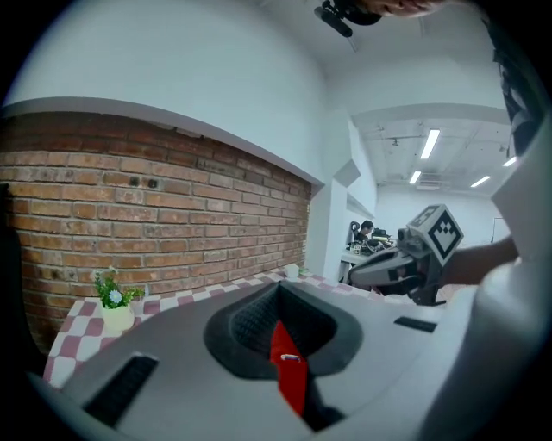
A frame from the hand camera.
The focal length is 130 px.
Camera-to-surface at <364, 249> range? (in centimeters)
131.9 cm.

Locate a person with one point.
<366, 228>

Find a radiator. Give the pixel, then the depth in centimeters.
Not visible.

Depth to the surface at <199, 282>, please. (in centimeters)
50.9 cm.

